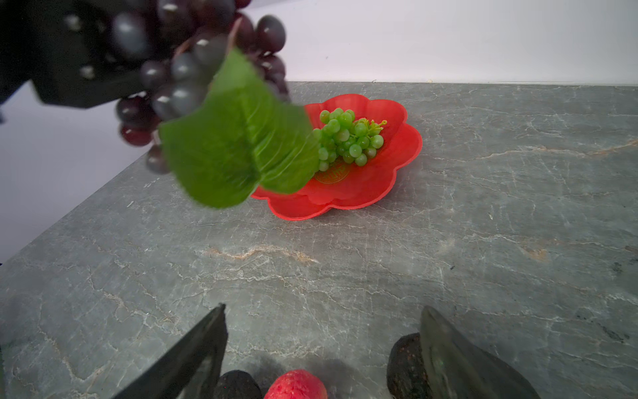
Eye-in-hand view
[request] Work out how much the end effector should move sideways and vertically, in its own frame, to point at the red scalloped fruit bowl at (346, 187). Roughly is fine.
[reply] Right by 4 centimeters, down by 5 centimeters.
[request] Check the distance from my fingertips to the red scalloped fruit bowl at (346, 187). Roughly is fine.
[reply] 24 centimeters.
